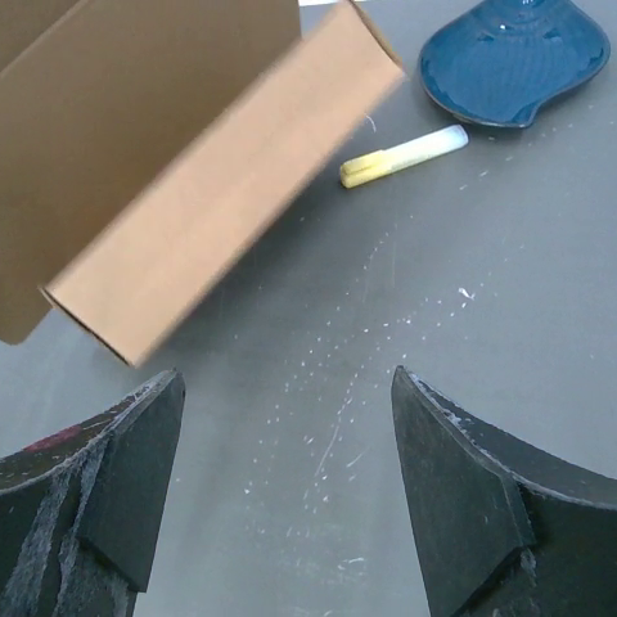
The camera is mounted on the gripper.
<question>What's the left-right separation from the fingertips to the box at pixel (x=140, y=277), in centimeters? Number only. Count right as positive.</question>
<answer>-8.4</answer>
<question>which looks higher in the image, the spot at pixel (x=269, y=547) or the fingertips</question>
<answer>the fingertips</answer>
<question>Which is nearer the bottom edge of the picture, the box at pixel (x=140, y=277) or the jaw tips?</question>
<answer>the jaw tips</answer>
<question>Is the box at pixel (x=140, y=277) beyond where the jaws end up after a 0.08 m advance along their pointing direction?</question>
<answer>yep</answer>
